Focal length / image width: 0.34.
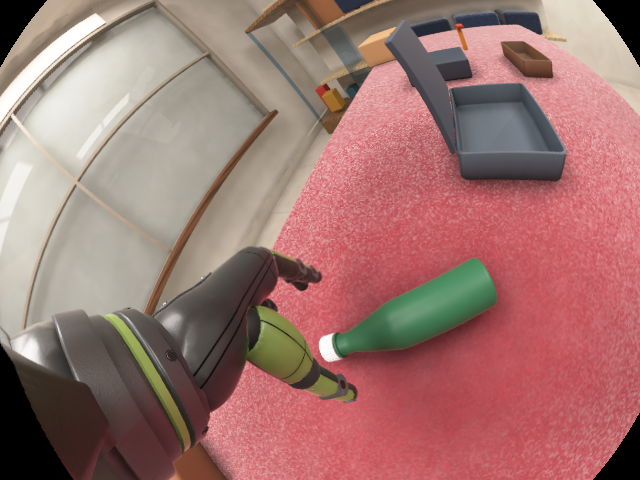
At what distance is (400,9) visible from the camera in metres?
1.056

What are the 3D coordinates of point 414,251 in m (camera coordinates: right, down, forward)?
(0.116, 0.014, 0.251)

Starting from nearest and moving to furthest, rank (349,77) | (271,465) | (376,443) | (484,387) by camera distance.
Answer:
1. (484,387)
2. (376,443)
3. (271,465)
4. (349,77)

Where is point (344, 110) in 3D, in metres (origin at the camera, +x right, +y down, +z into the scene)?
(0.264, -1.395, 2.068)

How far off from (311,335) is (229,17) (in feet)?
9.820

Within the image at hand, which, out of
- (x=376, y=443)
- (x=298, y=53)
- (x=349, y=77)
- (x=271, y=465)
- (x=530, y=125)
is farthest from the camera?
(x=298, y=53)

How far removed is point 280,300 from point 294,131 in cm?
238.5

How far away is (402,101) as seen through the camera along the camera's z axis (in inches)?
17.82

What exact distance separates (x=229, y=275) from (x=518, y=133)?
0.427m

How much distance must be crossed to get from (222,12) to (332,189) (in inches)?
109.97

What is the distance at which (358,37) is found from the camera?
1.480m

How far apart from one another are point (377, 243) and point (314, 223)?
134 mm

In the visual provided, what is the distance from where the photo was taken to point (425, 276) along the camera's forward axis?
0.227 meters

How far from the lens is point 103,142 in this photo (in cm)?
83.3

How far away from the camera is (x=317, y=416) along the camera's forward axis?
199mm

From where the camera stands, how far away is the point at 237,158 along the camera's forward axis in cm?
159.4

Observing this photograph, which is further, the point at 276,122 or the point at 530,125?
the point at 276,122

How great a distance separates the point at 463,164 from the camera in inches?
9.10

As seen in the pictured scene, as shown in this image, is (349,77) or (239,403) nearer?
(239,403)

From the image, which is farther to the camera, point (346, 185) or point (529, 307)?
point (346, 185)

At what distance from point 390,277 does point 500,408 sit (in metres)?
0.197

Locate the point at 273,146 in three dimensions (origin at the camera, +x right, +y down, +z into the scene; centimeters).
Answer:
(-48.1, -96.7, 209.2)

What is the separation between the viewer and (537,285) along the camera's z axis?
0.141 metres
